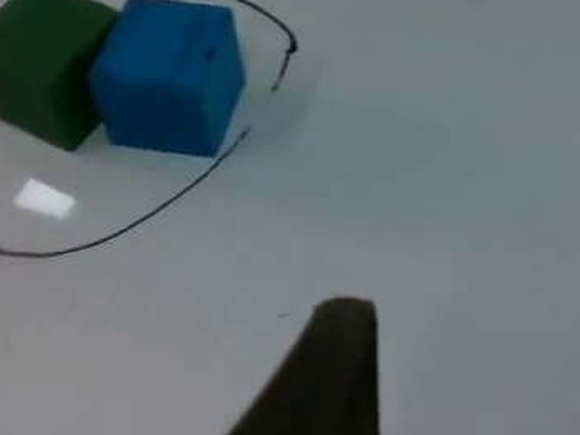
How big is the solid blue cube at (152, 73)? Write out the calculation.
Physical size: about 7.1 cm
Edge pixels: (93, 66), (244, 85)
Size in pixels = sqrt((244 - 93)^2 + (85 - 66)^2) = 152 px
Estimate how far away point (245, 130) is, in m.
0.47
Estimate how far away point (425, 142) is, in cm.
46.6
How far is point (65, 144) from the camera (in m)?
0.46
